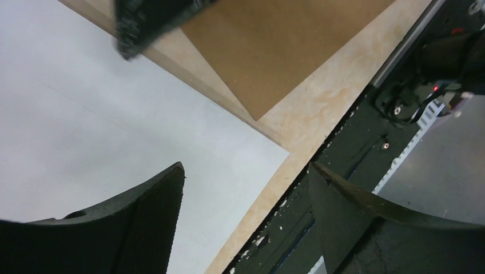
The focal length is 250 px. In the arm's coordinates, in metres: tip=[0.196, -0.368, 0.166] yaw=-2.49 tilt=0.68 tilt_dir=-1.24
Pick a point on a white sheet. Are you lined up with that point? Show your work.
White sheet: pixel (103, 119)
Where the gripper would land if lowered straight down: (214, 123)
Gap right in the picture ≈ -0.121 m
Gap up in the picture ≈ 0.010 m
Picture right, in the arm's axes = (cos(yaw), sin(yaw)) = (cos(-2.49), sin(-2.49)) = (-0.795, -0.606)
Picture up, in the arm's axes = (-sin(yaw), cos(yaw)) = (0.606, -0.795)
Move = gap right × picture right + gap up × picture up = -0.121 × (-0.795, -0.606) + 0.010 × (0.606, -0.795) = (0.102, 0.065) m
New position = tip + move = (0.196, -0.368) + (0.102, 0.065) = (0.298, -0.303) m
Length of the move = √(0.102² + 0.065²) = 0.121 m
Lined up (within 0.02 m)? 0.121 ≥ 0.02, so no
